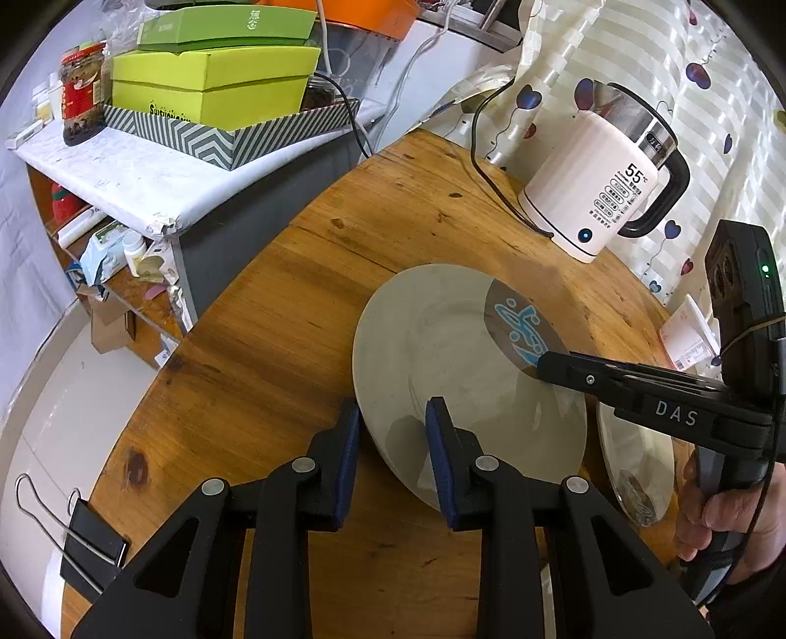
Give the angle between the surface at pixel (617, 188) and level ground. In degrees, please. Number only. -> 89
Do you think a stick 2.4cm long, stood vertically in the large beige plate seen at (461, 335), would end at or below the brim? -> no
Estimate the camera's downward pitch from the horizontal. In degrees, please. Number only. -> 49
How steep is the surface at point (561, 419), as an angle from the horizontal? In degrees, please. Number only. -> 17
